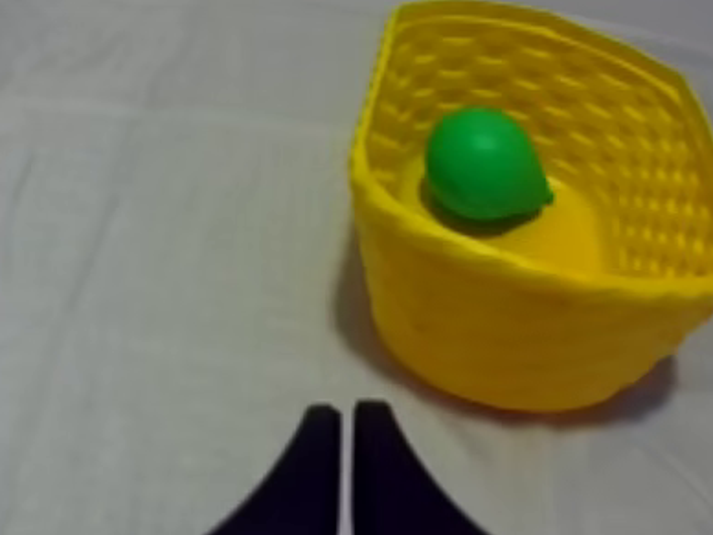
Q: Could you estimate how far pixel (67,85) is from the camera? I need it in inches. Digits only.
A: 17.3
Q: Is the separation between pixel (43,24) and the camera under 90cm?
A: Yep.
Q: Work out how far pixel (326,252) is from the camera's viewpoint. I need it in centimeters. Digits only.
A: 36.9
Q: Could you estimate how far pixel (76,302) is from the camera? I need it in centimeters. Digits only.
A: 32.0
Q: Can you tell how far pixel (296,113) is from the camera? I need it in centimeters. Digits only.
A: 44.9
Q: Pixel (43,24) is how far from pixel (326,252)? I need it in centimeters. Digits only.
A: 31.3
